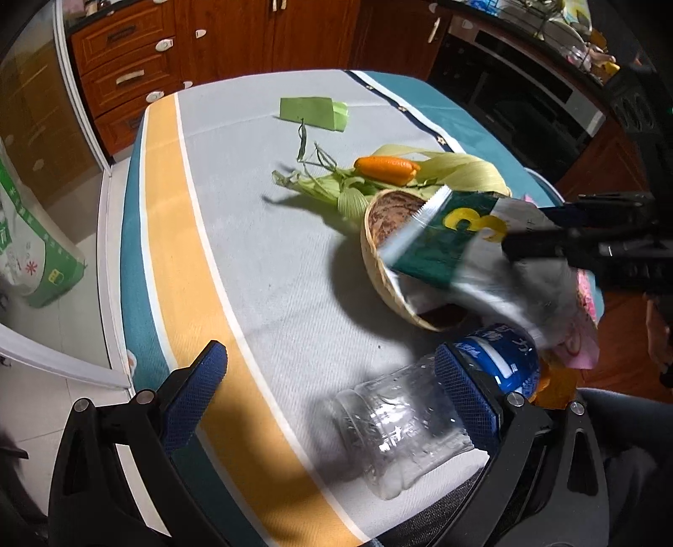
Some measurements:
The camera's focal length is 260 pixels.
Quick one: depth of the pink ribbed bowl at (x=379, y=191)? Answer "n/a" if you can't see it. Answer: n/a
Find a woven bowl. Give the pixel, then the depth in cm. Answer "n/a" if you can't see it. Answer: (x=391, y=219), 18.7 centimeters
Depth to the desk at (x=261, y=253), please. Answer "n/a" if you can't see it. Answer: From the lens, the desk at (x=261, y=253) is about 18.6 centimeters away.
